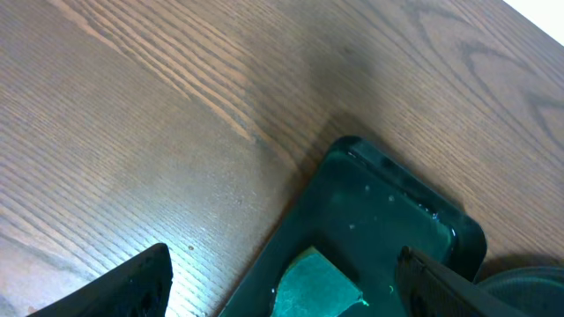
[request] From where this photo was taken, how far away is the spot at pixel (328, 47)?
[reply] 0.322 m
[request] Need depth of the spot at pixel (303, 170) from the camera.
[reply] 0.298 m
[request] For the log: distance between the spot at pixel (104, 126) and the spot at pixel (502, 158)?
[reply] 0.441 m
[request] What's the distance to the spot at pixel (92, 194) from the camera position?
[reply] 0.262 m
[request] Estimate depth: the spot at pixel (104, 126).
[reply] 0.272 m
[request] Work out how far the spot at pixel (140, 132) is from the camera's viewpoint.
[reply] 0.276 m
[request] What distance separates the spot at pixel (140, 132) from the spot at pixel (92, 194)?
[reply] 0.071 m
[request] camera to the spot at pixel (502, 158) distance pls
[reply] 0.341 m
